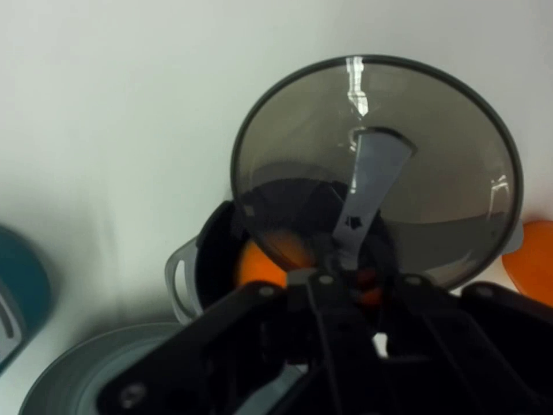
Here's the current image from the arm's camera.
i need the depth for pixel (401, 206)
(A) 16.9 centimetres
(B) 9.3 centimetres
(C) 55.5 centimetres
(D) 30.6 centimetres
(A)
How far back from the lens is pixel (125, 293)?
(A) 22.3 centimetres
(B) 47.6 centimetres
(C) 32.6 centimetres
(C)
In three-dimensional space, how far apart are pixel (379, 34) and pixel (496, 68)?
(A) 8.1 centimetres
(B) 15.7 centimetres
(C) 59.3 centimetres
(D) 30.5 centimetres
(A)
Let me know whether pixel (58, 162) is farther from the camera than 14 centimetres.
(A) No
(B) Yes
(B)
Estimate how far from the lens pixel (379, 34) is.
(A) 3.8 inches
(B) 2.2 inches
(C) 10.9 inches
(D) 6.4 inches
(C)
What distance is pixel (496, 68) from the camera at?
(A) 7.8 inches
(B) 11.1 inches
(B)
